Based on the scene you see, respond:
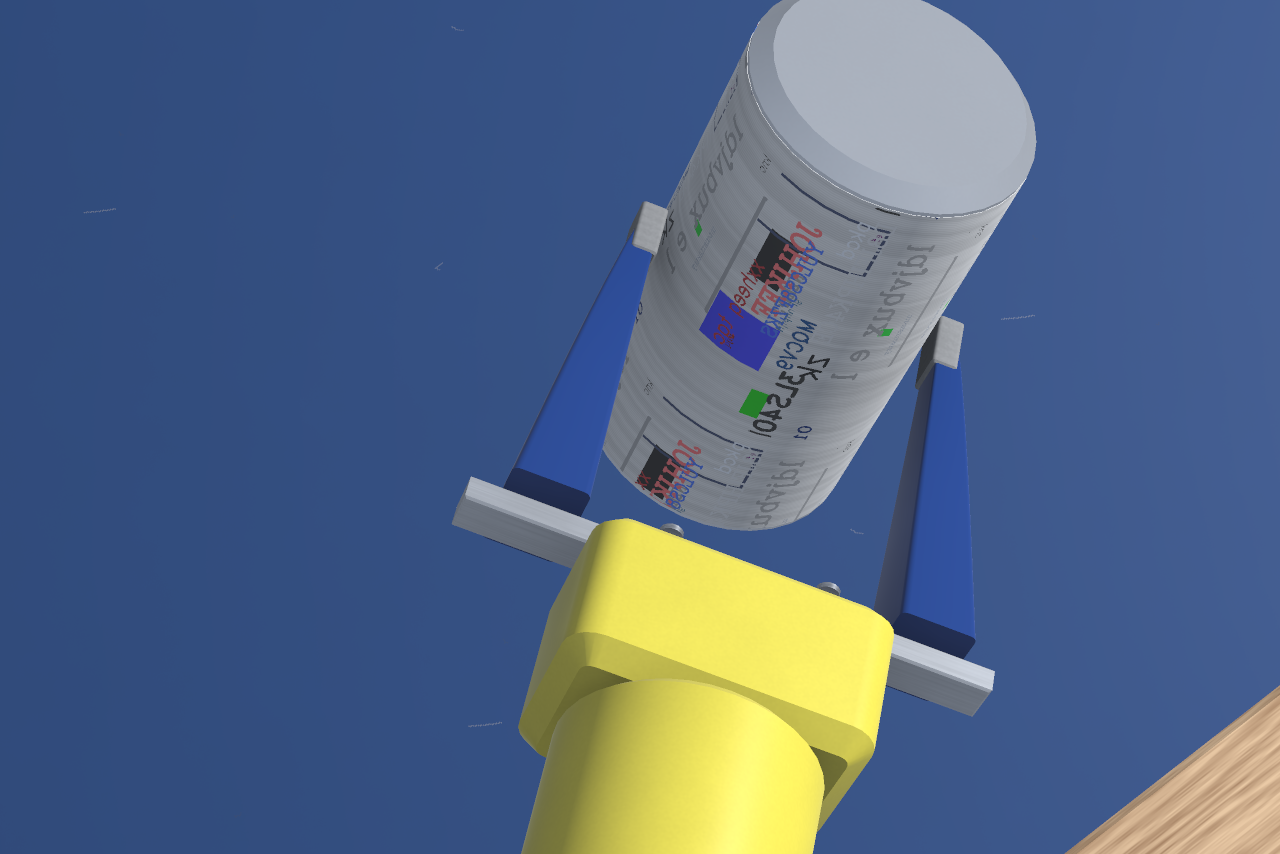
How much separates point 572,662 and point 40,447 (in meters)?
1.068

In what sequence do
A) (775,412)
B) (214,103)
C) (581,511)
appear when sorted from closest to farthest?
(581,511) < (775,412) < (214,103)

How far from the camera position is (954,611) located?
2.029 ft

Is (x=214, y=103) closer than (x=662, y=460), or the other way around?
(x=662, y=460)

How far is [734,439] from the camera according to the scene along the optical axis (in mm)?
680

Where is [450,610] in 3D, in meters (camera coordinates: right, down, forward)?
(-0.099, 0.096, 1.568)

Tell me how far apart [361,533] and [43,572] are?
170 mm

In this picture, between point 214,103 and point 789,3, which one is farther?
point 214,103

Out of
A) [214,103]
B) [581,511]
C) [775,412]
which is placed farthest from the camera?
[214,103]

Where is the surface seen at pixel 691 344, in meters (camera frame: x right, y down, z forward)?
(0.011, -0.018, 0.668)

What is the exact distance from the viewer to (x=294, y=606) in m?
1.573

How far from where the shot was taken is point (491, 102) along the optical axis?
1623mm

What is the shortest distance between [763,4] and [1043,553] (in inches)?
13.14

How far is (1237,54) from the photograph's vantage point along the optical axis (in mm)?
1601

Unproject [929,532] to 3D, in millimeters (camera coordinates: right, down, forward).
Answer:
(61, 22, 632)

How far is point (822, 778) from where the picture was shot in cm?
57.9

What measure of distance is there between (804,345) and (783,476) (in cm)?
4.7

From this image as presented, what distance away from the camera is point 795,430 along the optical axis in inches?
26.64

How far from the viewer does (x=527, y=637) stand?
1562mm

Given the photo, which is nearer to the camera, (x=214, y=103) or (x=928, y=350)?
(x=928, y=350)

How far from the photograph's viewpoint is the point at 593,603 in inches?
22.79

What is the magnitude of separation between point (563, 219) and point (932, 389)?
0.953m

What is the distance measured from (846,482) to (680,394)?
35.27 inches
